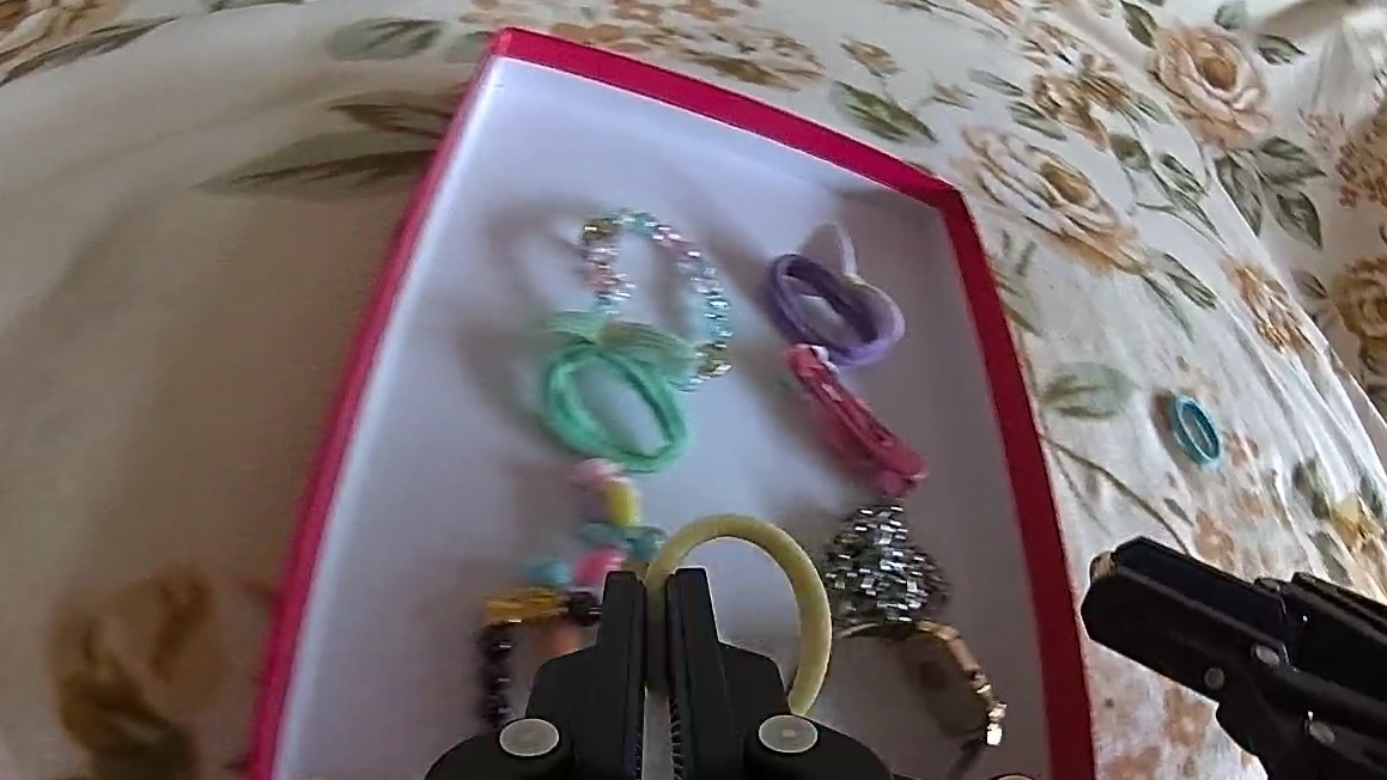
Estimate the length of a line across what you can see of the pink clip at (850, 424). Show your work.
Actual size ≈ 5.9 cm
Edges: (785, 354), (909, 488)
Size in the image = √((909 − 785)² + (488 − 354)²) = 183 px
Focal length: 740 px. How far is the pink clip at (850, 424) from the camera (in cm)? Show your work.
Distance = focal length × actual size ÷ size in the image = 740 × 5.9 ÷ 183 = 23.9 cm
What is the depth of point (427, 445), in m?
0.188
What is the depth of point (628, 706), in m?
0.087
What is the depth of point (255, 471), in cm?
16.9
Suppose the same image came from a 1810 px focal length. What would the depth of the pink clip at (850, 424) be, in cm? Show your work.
Distance = focal length × actual size ÷ size in the image = 1810 × 5.9 ÷ 183 = 58.4 cm
